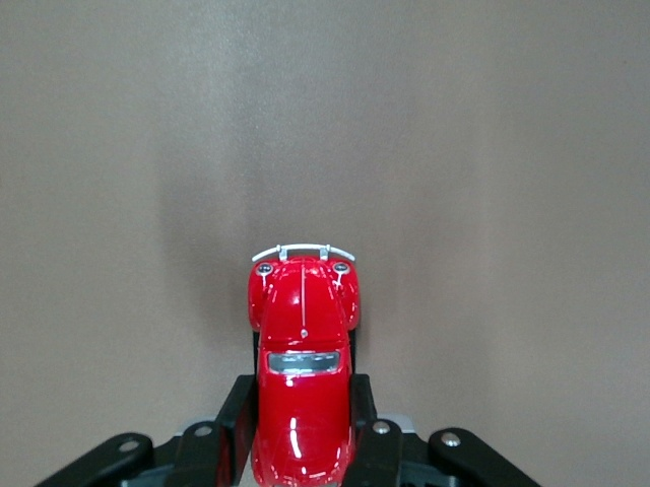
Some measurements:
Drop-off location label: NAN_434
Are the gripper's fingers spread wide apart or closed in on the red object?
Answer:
Closed in on it
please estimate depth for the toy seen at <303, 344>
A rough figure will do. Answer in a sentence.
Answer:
In this image, the depth of the toy seen at <303, 344> is roughly 14 cm.
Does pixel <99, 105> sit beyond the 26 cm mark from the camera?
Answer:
no
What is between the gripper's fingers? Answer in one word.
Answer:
Car
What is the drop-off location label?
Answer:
The drop-off location label is NAN_434.
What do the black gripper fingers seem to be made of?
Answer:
They seem to be made of black plastic with metal screws.
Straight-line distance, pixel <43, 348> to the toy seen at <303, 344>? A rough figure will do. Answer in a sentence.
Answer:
Pixel <43, 348> and the toy seen at <303, 344> are 12 cm apart.
